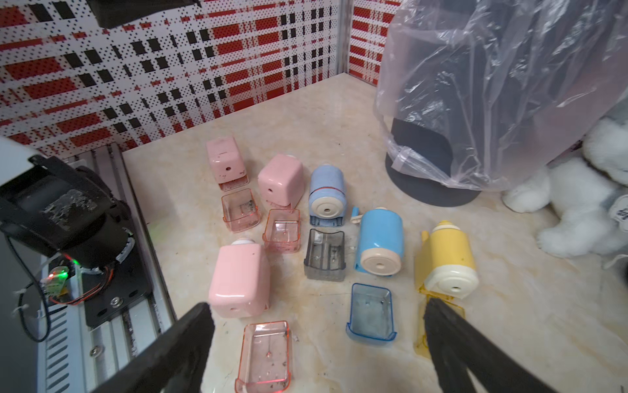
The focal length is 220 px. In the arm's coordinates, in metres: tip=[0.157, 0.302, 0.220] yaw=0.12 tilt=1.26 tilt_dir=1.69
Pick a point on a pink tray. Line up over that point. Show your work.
Pink tray: pixel (265, 353)
Going straight down, the gripper lands at: (316, 390)
Offset right in the picture ≈ -0.063 m
Offset up in the picture ≈ 0.031 m
Picture right, in the arm's axes = (cos(yaw), sin(yaw)) = (cos(0.12), sin(0.12)) = (0.993, 0.120)
Picture up, in the arm's axes = (-sin(yaw), cos(yaw)) = (-0.120, 0.993)
Move = offset right × picture right + offset up × picture up = -0.063 × (0.993, 0.120) + 0.031 × (-0.120, 0.993) = (-0.066, 0.023) m
Goal = tip + move = (0.157, 0.302) + (-0.066, 0.023) = (0.091, 0.325) m
Distance to move = √((-0.066)² + 0.023²) = 0.070 m
Lined up to begin with (within 0.02 m)? 0.070 ≥ 0.02, so no
